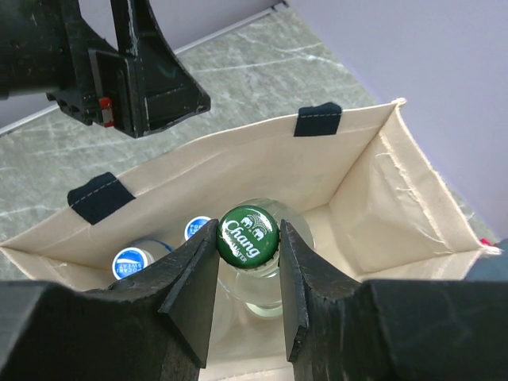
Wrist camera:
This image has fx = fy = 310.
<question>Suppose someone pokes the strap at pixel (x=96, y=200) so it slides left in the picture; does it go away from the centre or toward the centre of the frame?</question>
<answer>Away from the centre.</answer>
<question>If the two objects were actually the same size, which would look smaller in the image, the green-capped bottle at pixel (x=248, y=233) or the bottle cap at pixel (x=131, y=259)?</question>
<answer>The bottle cap.</answer>
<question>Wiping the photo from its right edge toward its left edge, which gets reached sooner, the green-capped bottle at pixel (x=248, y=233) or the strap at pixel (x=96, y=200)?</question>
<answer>The green-capped bottle.</answer>
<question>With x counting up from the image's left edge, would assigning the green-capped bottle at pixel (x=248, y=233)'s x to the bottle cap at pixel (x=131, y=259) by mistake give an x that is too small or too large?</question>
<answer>Too large.</answer>
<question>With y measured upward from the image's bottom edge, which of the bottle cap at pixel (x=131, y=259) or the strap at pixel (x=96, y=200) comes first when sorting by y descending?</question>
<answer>The strap.</answer>
